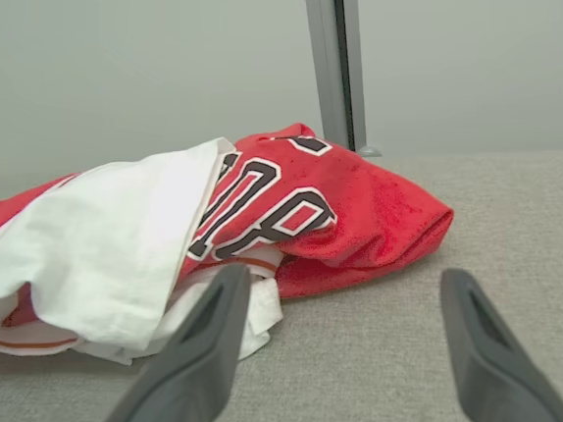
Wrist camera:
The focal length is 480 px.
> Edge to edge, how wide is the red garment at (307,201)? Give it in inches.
The red garment at (307,201): about 4.2 inches.
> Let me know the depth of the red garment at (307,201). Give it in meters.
Its depth is about 0.230 meters.
